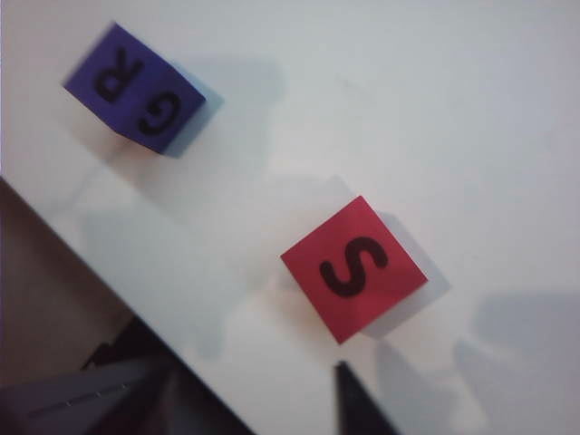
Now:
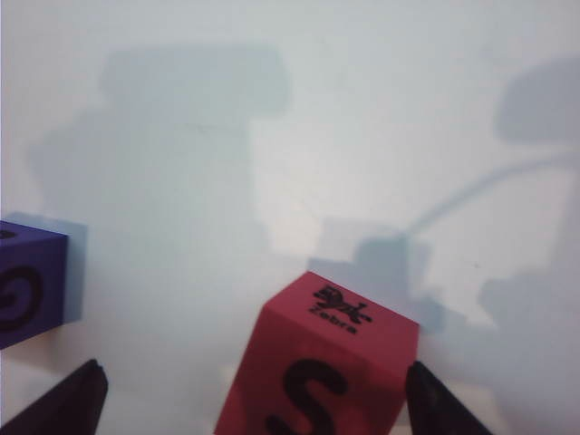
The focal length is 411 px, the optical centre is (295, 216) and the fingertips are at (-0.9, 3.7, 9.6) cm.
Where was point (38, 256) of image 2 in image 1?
[185, 96]
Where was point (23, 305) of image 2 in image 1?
[160, 121]
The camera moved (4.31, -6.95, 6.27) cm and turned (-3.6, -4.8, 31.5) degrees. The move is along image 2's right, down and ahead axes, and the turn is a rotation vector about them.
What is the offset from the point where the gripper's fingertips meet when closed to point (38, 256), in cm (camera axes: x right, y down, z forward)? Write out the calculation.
In image 1: (185, 96)
Lens distortion: small
Without the rotation = (185, 96) rotated by (3.6, 4.8, -31.5) degrees = (166, 138)
Shift in x = 166 − 38 = 128 px
Pixels from centre = 166 − 295 = -129 px
Depth = (focal length × move right − pixels from centre × move ahead) / shift = (411 × 4.31 − (-129) × 6.27) / 128 = (1771.41 − (-808.83)) / 128 = 2580.24 / 128 = 20.2 cm
Right of the camera = (x − centre x) × depth / focal length = (38 − 295) × 20.2 / 411 = -12.6 cm
Down from the camera = (y − centre y) × depth / focal length = (256 − 216) × 20.2 / 411 = 2.0 cm
From the fingertips = (right, down, depth) − fingertips = (-12.6, 2.0, 20.2) − (-0.9, 3.7, 9.6) = (-11.7, -1.7, 10.6) cm
Would the fingertips close on that exact spot? no
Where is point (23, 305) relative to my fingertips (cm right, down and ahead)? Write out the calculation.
In image 1: (160, 121)
Lens distortion: small
Without the rotation = (160, 121) rotated by (3.6, 4.8, -31.5) degrees = (159, 172)
Shift in x = 159 − 23 = 136 px
Pixels from centre = 159 − 295 = -136 px
Depth = (focal length × move right − pixels from centre × move ahead) / shift = (411 × 4.31 − (-136) × 6.27) / 136 = (1771.41 − (-852.72)) / 136 = 2624.13 / 136 = 19.3 cm
Right of the camera = (x − centre x) × depth / focal length = (23 − 295) × 19.3 / 411 = -12.8 cm
Down from the camera = (y − centre y) × depth / focal length = (305 − 216) × 19.3 / 411 = 4.2 cm
From the fingertips = (right, down, depth) − fingertips = (-12.8, 4.2, 19.3) − (-0.9, 3.7, 9.6) = (-11.9, 0.5, 9.7) cm
Would the fingertips close on that exact spot? no
